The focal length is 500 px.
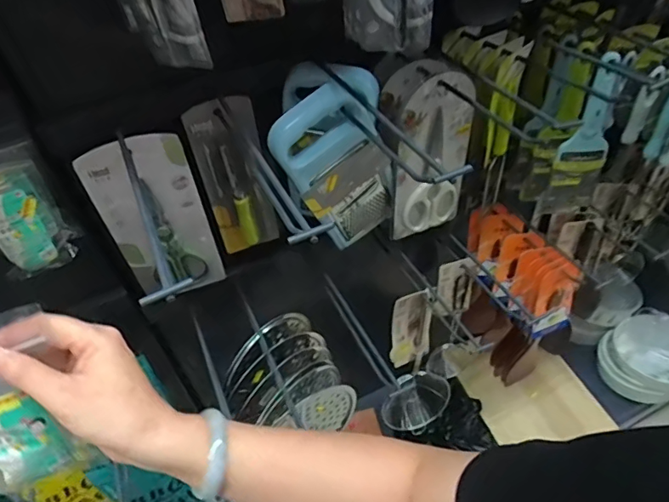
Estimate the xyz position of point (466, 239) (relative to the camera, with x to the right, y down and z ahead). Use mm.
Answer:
(280, -24, 1055)

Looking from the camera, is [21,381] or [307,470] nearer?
[21,381]

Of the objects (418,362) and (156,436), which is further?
(418,362)

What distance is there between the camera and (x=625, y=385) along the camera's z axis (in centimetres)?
155.7

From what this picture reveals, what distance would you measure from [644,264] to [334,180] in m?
1.119

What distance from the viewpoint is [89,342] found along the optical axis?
331mm

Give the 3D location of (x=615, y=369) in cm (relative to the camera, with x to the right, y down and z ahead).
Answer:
(89.4, 37.7, 157.7)

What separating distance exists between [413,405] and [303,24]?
34.00 inches

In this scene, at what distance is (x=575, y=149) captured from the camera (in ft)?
2.526

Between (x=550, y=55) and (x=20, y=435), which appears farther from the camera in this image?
(x=550, y=55)

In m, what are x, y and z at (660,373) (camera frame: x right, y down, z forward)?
(0.964, 0.364, 1.470)

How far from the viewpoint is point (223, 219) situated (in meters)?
0.758

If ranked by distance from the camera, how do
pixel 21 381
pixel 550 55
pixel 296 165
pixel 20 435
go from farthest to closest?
pixel 550 55 > pixel 296 165 > pixel 20 435 > pixel 21 381

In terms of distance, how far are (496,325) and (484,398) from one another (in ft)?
1.511

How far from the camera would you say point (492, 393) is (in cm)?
146.7

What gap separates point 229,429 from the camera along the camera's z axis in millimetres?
353

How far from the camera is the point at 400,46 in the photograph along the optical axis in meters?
0.450

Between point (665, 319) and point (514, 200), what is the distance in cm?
97.6

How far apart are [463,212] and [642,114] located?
0.345 meters

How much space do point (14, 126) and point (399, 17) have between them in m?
0.422

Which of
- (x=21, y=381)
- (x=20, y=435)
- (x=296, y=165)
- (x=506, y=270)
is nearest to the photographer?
(x=21, y=381)

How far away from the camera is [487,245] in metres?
1.057

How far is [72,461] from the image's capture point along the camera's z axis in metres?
0.372
